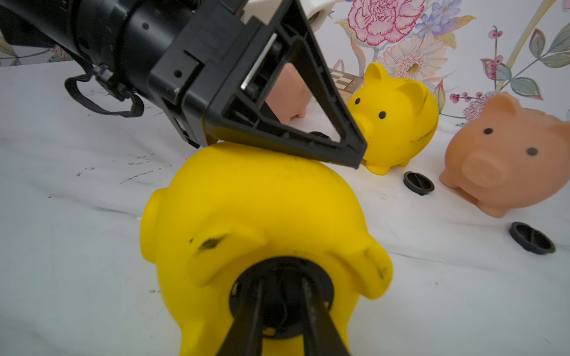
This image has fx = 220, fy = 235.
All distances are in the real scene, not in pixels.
distance from the spot at pixel (191, 177) to the spot at pixel (228, 78) is roughly 38 millimeters
The camera is separated from the spot at pixel (228, 78) by 82 millimeters.
The spot at pixel (489, 200) has a depth from the camera of 249 millimeters.
The picture puts the spot at pixel (425, 275) at a depth of 190 millimeters.
